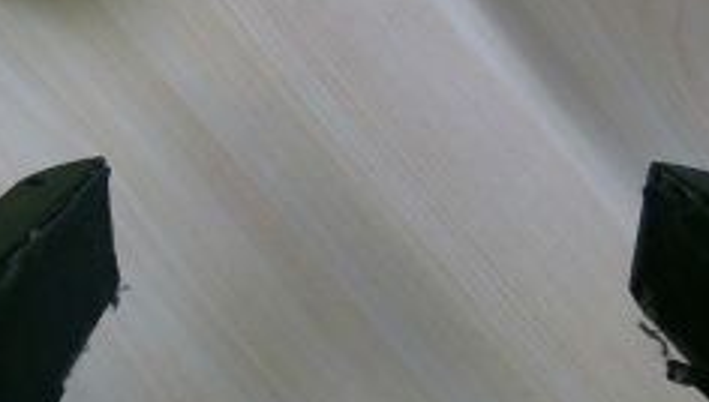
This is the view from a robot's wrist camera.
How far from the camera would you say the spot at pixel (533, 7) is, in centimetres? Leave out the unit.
20.9
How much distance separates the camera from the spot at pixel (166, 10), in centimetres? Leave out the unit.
19.1
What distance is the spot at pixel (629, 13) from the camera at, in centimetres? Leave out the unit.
21.4
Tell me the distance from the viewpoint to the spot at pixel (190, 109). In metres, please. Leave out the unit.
0.193
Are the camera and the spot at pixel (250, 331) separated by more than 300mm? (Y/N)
N
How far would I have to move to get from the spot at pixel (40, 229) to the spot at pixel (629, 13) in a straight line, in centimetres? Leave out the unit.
19.9
